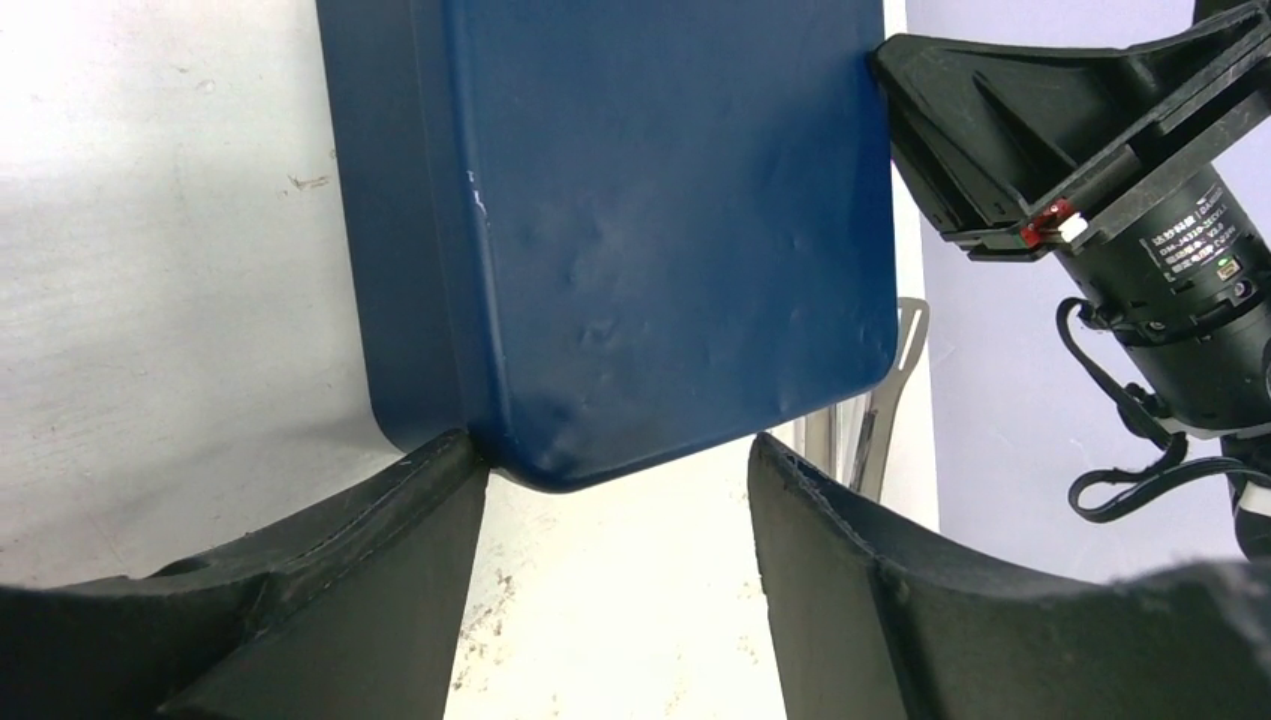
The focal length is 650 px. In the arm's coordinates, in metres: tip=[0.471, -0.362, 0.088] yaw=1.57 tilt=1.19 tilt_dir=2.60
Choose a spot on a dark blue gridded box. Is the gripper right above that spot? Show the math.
Dark blue gridded box: pixel (615, 180)
Going straight down, the gripper lands at: (575, 439)
Error right in the picture ≈ 0.010 m
Error up in the picture ≈ 0.064 m
Picture right, in the arm's axes = (cos(yaw), sin(yaw)) = (cos(1.57), sin(1.57)) = (0.001, 1.000)
Picture up, in the arm's axes = (-sin(yaw), cos(yaw)) = (-1.000, 0.001)
Move = error right * picture right + error up * picture up = 0.010 * (0.001, 1.000) + 0.064 * (-1.000, 0.001) = (-0.064, 0.010) m
Target = tip + move = (0.471, -0.362) + (-0.064, 0.010) = (0.407, -0.352) m
Distance to move = sqrt((-0.064)^2 + 0.010^2) = 0.065 m
Lined up (within 0.02 m)? 0.065 >= 0.02, so no
